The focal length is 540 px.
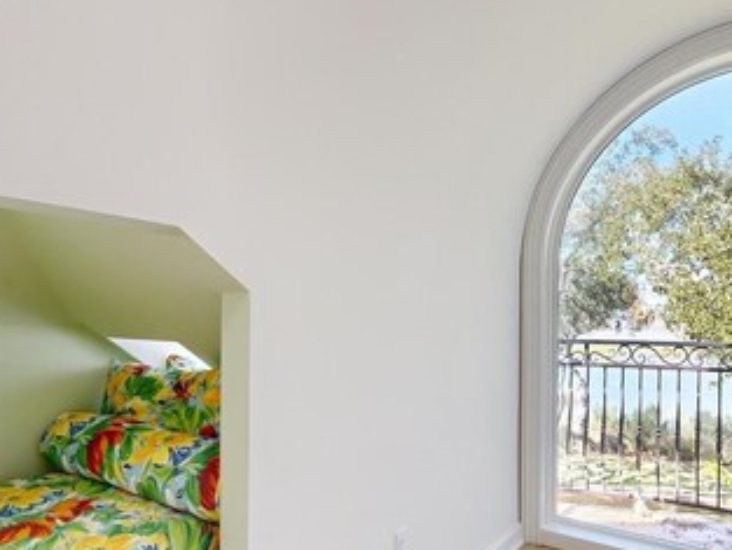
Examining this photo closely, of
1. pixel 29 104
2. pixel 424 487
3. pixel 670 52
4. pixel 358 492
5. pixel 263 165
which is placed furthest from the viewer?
pixel 670 52

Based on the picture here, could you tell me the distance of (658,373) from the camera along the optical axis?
97.3 inches

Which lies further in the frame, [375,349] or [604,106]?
[604,106]

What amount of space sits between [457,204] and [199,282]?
1.03m

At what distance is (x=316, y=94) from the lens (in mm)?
1254

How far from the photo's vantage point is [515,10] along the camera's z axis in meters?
1.62

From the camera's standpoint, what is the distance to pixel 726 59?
222cm

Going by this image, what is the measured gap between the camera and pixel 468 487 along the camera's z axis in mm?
2062

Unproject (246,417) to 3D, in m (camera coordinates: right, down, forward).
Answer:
(-0.27, 0.32, 1.16)

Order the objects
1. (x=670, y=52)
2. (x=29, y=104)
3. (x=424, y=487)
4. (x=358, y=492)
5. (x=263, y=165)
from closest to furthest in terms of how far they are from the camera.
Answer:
1. (x=29, y=104)
2. (x=263, y=165)
3. (x=358, y=492)
4. (x=424, y=487)
5. (x=670, y=52)

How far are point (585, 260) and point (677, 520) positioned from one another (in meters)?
1.23

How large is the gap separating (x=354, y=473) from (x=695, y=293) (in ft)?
5.67

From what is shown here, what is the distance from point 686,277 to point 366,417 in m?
1.63

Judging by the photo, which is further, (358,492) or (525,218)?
(525,218)

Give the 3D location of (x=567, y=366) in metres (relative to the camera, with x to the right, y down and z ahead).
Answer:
(0.96, 0.46, 2.63)

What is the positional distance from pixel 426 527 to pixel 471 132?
4.42ft

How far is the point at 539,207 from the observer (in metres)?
2.51

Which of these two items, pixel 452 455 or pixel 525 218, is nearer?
pixel 452 455

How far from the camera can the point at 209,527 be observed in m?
1.27

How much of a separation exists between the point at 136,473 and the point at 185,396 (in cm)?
30

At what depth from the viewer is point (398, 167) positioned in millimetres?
1604

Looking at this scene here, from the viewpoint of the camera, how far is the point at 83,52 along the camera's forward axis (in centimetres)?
83

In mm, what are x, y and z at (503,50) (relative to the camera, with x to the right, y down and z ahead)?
(409, -670, 1725)
